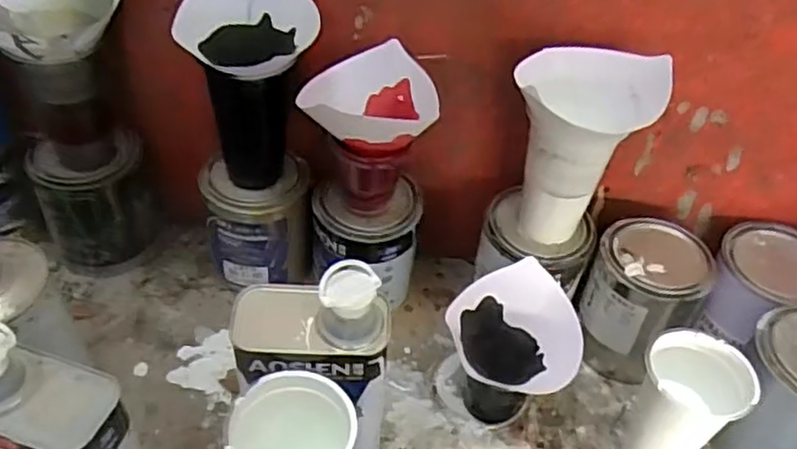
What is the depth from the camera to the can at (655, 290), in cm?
69.7
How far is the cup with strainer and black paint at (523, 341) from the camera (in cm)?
63.4
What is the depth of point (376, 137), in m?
0.59
